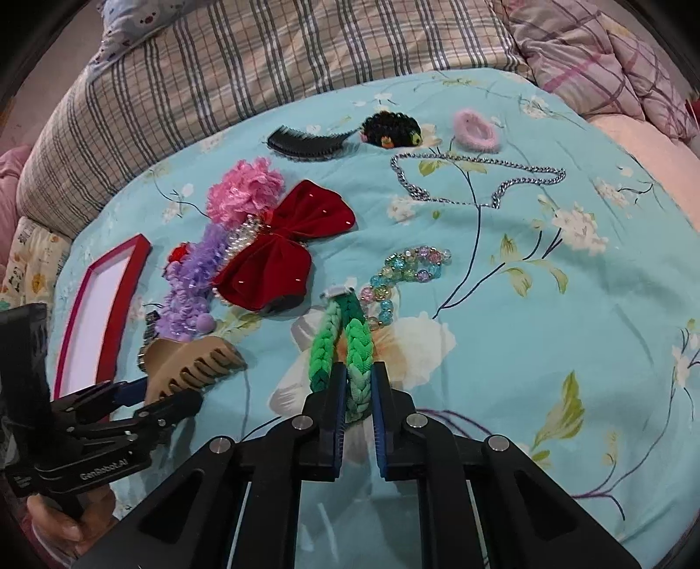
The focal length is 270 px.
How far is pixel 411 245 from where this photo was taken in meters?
0.17

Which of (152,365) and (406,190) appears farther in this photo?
(406,190)

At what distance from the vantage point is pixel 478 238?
0.529ft

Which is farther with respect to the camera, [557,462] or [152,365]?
[152,365]

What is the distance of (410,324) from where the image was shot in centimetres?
14.5

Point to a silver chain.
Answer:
(473, 179)

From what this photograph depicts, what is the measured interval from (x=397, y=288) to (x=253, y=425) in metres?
0.12

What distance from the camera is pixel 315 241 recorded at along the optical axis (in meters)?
0.20

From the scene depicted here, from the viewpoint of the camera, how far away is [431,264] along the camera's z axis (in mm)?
163

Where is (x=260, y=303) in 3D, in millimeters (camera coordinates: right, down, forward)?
(-61, 2, 167)

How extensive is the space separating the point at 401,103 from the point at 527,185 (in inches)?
8.02

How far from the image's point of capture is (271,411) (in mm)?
134

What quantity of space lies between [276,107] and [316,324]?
43.0 centimetres

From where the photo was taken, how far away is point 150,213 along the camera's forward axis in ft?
1.11

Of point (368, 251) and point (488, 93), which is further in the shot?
point (488, 93)

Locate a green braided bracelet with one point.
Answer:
(345, 345)

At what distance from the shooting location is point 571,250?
0.13 m

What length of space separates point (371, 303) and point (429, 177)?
126 millimetres

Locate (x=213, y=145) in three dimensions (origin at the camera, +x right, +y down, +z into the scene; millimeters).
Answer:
(-238, -262, 356)
